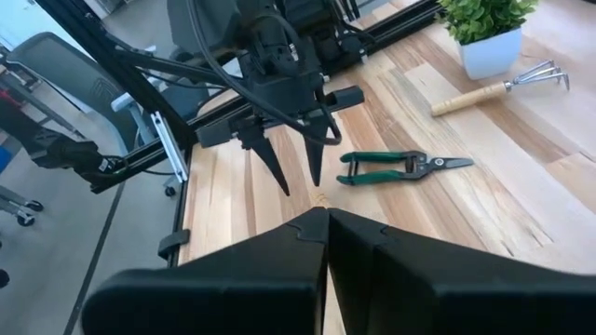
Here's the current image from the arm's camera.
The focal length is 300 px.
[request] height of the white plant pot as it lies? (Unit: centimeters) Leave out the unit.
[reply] 6
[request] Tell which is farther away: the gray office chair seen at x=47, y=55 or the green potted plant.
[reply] gray office chair
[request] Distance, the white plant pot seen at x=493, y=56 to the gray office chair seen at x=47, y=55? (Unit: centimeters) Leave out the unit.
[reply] 180
